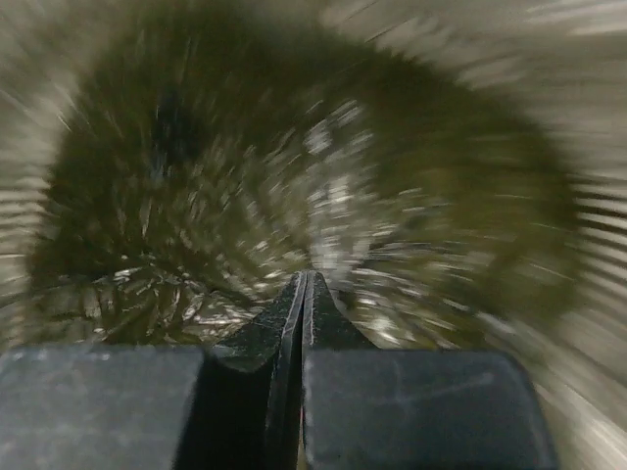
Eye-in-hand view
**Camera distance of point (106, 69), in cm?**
Its depth is about 16.7 centimetres.

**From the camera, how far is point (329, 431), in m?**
Point (329, 431) sits about 0.029 metres away.

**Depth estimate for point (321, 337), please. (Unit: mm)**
I'd estimate 84 millimetres.

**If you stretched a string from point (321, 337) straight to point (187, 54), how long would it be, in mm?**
They're about 144 millimetres apart.

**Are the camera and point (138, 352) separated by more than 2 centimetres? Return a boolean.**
True

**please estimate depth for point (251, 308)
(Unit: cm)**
Maybe 20.2 centimetres.

